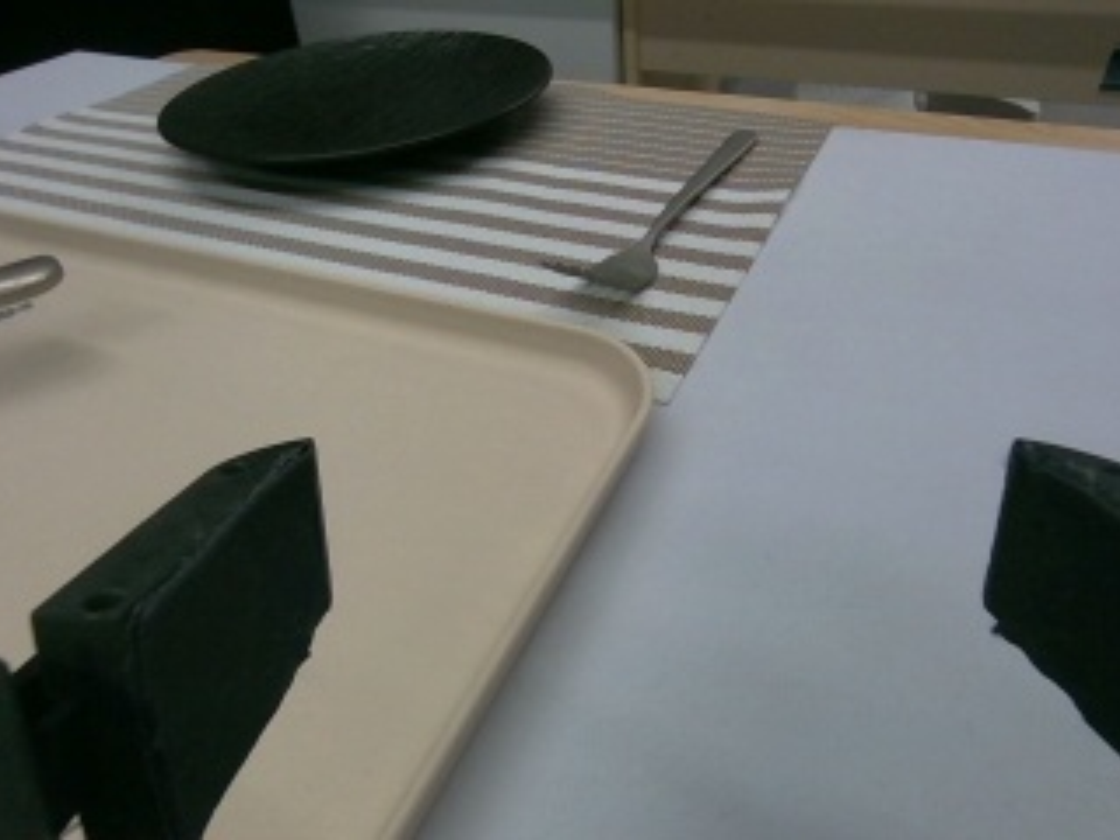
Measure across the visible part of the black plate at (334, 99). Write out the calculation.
Real size ≈ 20.2 cm
Opposite edges: (159, 128), (550, 70)
Size in pixels = √((550 - 159)² + (128 - 70)²) = 395 px
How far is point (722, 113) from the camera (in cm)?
41.0
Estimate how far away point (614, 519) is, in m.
0.194
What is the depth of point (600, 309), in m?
0.267
